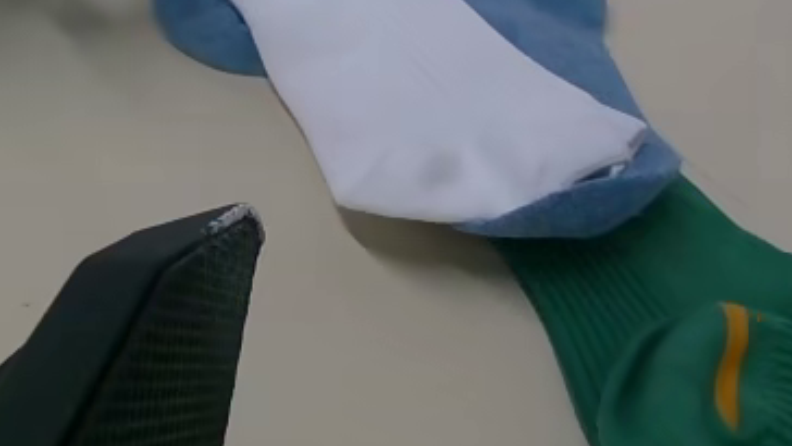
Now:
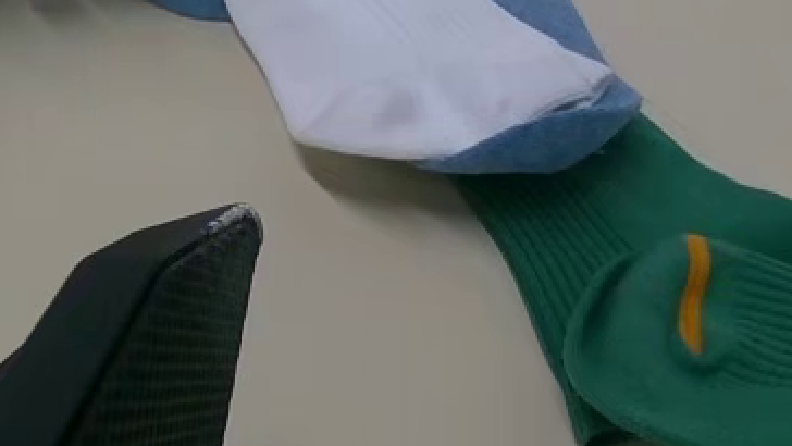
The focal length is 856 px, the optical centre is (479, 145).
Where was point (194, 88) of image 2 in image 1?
[241, 141]
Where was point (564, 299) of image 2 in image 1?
[600, 366]
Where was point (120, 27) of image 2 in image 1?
[172, 79]
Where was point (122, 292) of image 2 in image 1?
on the gripper
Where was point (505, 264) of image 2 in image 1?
[542, 326]
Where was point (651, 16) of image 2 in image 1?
[692, 74]
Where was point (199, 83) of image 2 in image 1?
[245, 137]
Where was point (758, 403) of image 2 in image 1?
out of view
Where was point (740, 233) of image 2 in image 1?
[779, 303]
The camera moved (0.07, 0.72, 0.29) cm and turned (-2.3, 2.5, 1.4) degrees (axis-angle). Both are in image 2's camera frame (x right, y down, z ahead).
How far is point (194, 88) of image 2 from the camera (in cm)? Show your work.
Same point in image 1: (241, 141)
Lens distortion: small
Without the rotation = (241, 141) rotated by (2.3, -2.5, -1.4) degrees = (200, 113)
Shift in y = 113 - 88 = 25 px
Pixels from centre = 113 - 145 = -32 px
Depth = (focal length * move down - pixels from centre * move ahead) / shift = (856 * 0.72 - (-32) * 0.29) / 25 = (616.32 - (-9.28)) / 25 = 625.6 / 25 = 25.0 cm
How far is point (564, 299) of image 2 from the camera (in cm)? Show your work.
Same point in image 1: (600, 366)
Lens distortion: small
Without the rotation = (600, 366) rotated by (2.3, -2.5, -1.4) degrees = (566, 326)
Shift in y = 326 - 299 = 27 px
Pixels from centre = 326 - 145 = 181 px
Depth = (focal length * move down - pixels from centre * move ahead) / shift = (856 * 0.72 - 181 * 0.29) / 27 = (616.32 - 52.49) / 27 = 563.83 / 27 = 20.9 cm
